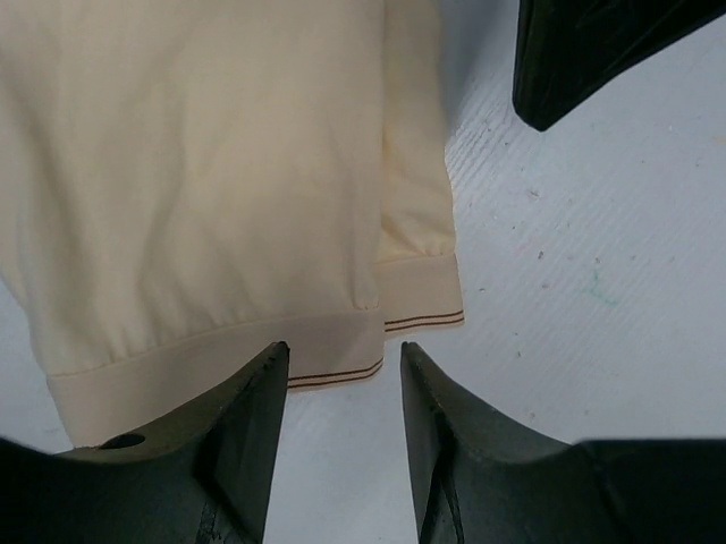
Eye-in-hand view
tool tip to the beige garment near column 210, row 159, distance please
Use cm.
Roughly 9.3 cm

